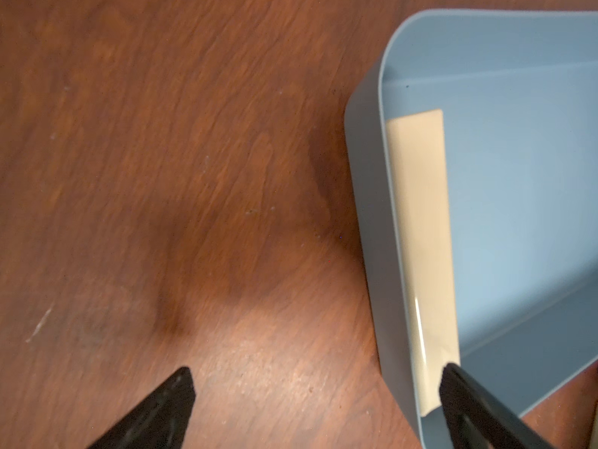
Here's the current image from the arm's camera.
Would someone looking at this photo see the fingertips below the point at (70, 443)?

Nope

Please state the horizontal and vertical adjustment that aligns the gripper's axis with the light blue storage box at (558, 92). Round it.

17 centimeters to the right, 9 centimeters up

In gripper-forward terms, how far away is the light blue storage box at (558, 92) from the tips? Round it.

Approx. 14 centimeters

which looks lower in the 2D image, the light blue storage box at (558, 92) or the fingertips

The fingertips

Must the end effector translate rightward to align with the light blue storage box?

Yep

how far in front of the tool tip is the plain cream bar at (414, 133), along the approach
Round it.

Approx. 4 centimeters

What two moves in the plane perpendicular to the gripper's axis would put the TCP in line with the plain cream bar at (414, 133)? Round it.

4 centimeters to the right, 7 centimeters up

